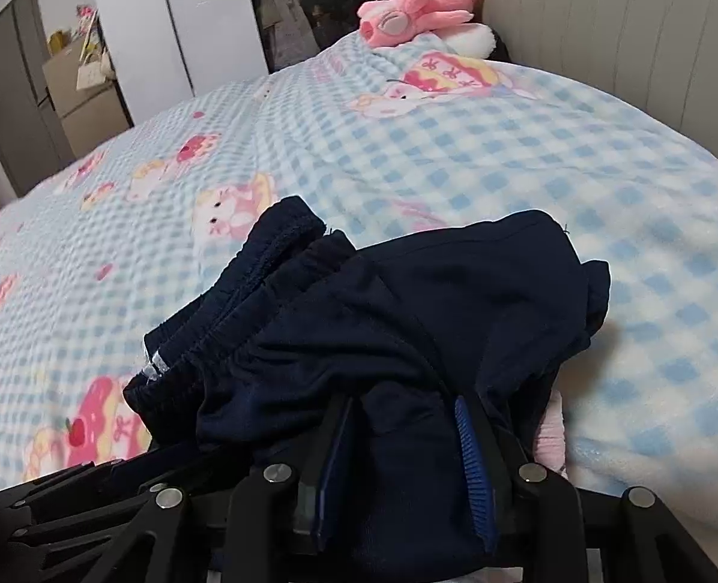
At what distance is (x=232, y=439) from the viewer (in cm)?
11.9

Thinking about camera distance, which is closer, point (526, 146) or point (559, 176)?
point (559, 176)

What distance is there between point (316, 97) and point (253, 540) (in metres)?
0.553

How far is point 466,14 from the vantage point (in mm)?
446

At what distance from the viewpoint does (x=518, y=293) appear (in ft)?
0.395

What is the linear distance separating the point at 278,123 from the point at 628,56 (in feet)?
1.513

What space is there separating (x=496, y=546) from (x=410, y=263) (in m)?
0.094

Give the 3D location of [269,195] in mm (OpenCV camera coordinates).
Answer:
(-92, -96, 357)

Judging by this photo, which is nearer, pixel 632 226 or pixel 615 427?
pixel 615 427

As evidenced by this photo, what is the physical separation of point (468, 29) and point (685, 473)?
60.6 centimetres

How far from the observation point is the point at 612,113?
0.797 feet

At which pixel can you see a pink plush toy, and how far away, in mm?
(416, 10), 451 mm

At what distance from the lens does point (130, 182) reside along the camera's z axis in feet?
2.073

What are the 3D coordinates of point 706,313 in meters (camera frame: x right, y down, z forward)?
(0.162, 0.008, 0.116)

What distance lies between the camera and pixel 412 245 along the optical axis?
136mm

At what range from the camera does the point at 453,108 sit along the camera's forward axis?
316 millimetres

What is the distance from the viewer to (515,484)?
0.067m

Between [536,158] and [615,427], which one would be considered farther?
[536,158]
